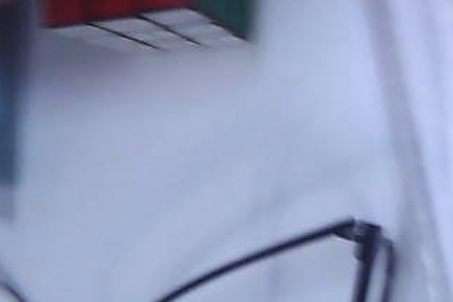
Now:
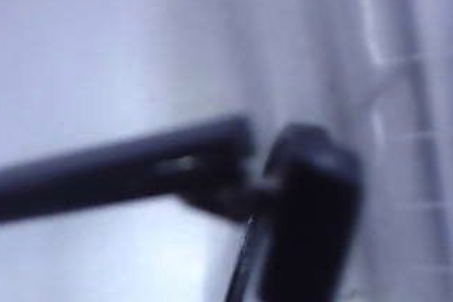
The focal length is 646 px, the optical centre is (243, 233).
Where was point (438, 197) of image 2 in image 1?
[443, 269]
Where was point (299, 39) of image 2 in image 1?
[388, 209]
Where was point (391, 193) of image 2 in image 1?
[425, 269]
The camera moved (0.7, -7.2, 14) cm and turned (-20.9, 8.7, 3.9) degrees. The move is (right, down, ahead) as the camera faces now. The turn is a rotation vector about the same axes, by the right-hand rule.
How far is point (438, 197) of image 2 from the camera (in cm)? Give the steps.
In image 1: (443, 269)
Lens distortion: small
Corrected for the turn = (443, 269) rotated by (20.9, -8.7, -3.9) degrees = (340, 19)
Shift in y = 19 - 197 = -178 px
Pixels from centre = 19 - 233 = -214 px
Depth = (focal length * move down - pixels from centre * move ahead) / shift = (646 * (-7.2) - (-214) * 14) / (-178) = (-4651.2 - (-2996)) / (-178) = -1655.2 / (-178) = 9.3 cm
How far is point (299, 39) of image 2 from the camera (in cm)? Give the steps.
In image 1: (388, 209)
Lens distortion: small
Corrected for the turn = (388, 209) rotated by (20.9, -8.7, -3.9) degrees = (284, -46)
Shift in y = -46 - 39 = -85 px
Pixels from centre = -46 - 233 = -279 px
Depth = (focal length * move down - pixels from centre * move ahead) / shift = (646 * (-7.2) - (-279) * 14) / (-85) = (-4651.2 - (-3906)) / (-85) = -745.2 / (-85) = 8.8 cm
